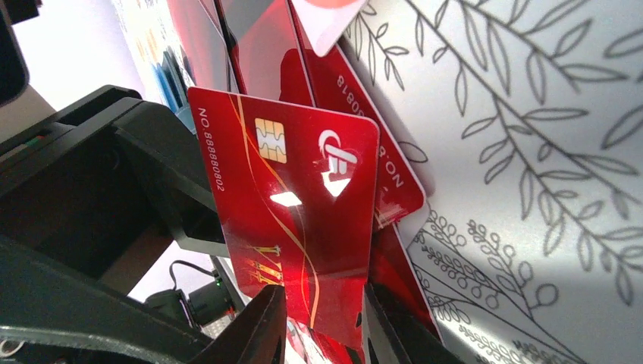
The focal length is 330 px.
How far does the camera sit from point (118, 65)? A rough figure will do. 64 cm
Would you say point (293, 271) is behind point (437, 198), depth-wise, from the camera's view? Yep
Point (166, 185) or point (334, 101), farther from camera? Point (166, 185)
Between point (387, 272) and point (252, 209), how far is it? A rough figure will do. 4 cm
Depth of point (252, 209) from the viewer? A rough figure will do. 10 cm
